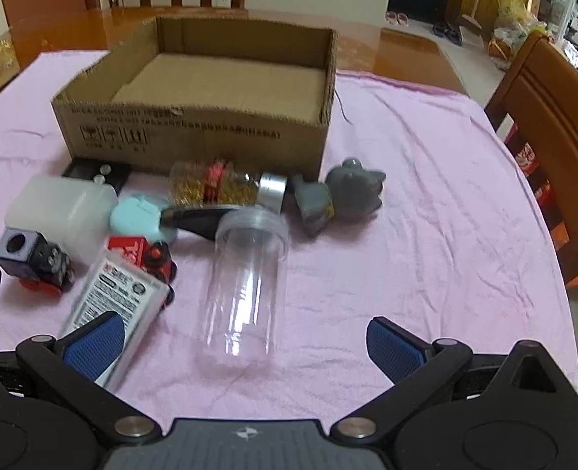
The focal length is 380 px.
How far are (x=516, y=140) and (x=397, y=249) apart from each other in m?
0.42

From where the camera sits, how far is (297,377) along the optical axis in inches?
9.42

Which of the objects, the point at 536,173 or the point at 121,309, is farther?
the point at 536,173

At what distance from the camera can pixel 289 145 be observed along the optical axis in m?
0.30

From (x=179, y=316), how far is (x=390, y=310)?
6.15 inches

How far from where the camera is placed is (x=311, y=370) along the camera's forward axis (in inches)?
9.56

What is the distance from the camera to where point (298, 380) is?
0.24 m

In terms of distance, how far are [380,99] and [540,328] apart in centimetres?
33.9

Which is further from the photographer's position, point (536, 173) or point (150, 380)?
point (536, 173)

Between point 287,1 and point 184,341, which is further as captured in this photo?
point 287,1

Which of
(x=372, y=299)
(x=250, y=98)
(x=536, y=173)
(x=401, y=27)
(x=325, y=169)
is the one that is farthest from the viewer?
(x=401, y=27)

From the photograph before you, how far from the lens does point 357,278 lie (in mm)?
293

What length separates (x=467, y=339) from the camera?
26.5 centimetres

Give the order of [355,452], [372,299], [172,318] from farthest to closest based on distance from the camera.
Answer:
[372,299] → [172,318] → [355,452]

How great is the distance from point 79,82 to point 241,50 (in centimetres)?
23.9

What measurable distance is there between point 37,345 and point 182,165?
23.3cm

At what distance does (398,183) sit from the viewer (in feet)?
1.20

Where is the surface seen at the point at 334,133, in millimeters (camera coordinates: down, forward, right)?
(-113, 408, 52)

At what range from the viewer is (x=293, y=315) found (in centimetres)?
26.7

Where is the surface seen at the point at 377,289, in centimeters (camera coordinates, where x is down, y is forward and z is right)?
(4.2, 28.8, 7.0)

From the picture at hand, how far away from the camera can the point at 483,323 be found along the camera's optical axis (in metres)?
0.28

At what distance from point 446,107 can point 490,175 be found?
0.447ft

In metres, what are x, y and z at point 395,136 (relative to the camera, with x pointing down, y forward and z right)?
(-0.113, 0.416, 0.126)
